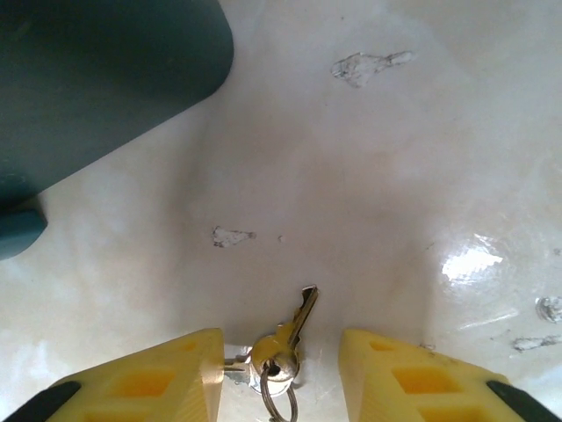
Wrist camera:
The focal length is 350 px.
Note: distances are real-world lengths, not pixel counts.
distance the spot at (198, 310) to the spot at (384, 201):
59 millimeters.
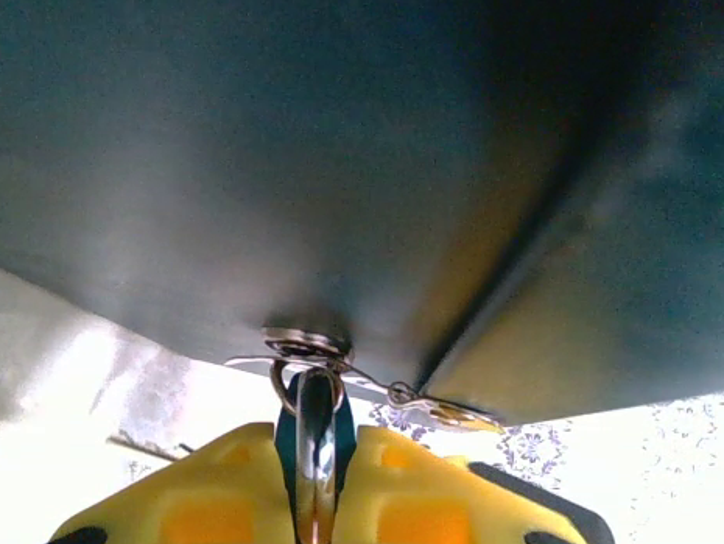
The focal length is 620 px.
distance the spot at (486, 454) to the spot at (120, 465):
562 millimeters.
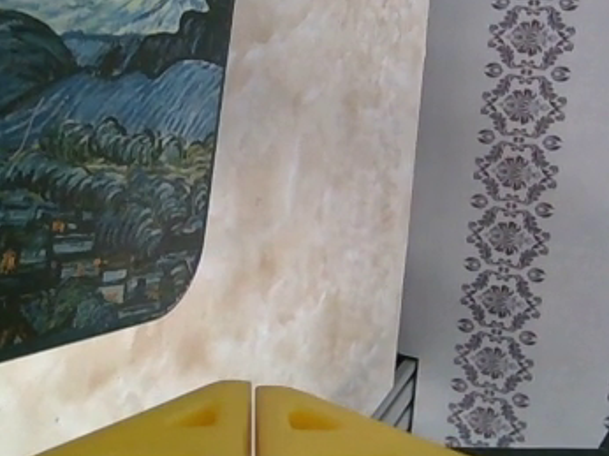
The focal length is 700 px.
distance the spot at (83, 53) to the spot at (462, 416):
657 millimeters.
